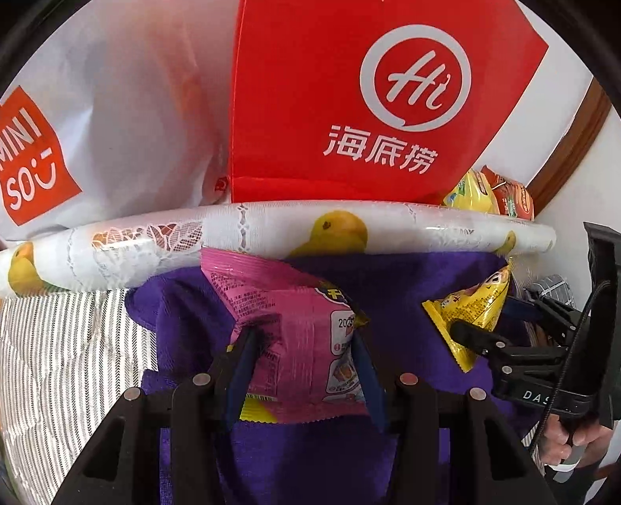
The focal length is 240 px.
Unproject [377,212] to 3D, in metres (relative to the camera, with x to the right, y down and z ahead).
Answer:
(0.046, -0.028, 0.162)

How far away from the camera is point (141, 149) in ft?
0.36

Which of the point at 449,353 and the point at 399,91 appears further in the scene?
the point at 449,353

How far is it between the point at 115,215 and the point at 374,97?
7.13 inches

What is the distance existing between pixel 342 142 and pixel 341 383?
150mm

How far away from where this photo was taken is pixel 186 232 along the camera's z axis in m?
0.12

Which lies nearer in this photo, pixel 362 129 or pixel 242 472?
pixel 242 472

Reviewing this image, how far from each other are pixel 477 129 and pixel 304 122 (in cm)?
14.6

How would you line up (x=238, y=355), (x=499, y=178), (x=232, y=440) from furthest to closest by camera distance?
(x=499, y=178) → (x=232, y=440) → (x=238, y=355)

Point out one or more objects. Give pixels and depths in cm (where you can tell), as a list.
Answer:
- deep purple plush cloth [309, 463]: 11.1 cm
- pink foil snack packet [297, 332]: 10.2 cm
- orange Miniso logo [40, 169]

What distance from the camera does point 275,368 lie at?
0.10 m

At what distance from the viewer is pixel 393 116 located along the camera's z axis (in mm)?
140

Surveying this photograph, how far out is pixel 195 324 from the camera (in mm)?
129

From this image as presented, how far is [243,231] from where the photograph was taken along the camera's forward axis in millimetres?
133

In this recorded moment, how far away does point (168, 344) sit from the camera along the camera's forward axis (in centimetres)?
10.7

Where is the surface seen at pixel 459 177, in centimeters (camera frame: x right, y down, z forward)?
(14.9, -7.8, 20.3)

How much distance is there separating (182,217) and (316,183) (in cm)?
10.5

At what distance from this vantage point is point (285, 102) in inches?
4.89
